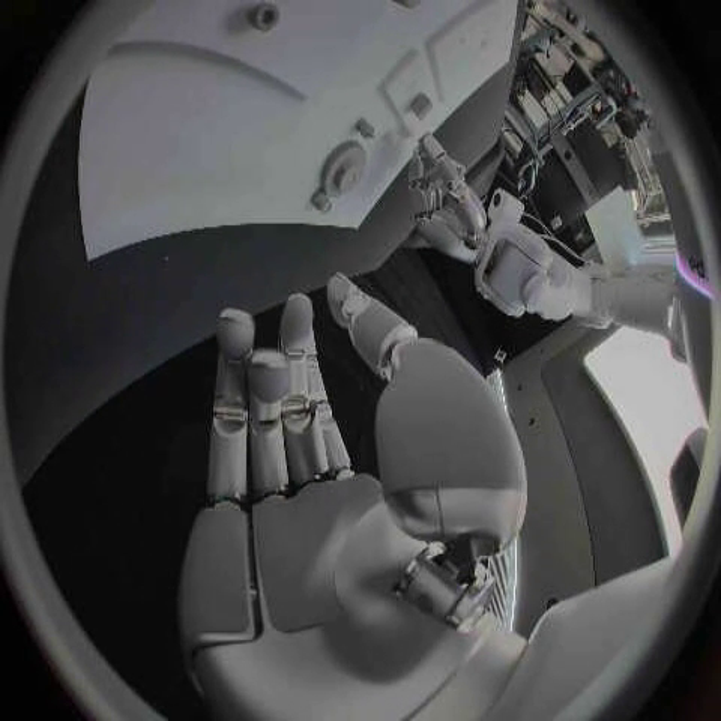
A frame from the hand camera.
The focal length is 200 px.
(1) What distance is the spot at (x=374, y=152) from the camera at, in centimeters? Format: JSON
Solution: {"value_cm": 21.0}
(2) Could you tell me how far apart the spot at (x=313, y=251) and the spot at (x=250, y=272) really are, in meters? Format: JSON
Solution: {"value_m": 0.131}
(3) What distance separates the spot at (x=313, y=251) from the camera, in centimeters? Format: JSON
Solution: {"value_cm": 33.8}
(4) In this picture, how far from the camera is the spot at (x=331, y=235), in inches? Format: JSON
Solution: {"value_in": 13.2}
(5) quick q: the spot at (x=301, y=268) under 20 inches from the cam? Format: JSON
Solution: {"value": true}
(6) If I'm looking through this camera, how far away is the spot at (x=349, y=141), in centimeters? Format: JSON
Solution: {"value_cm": 16.9}
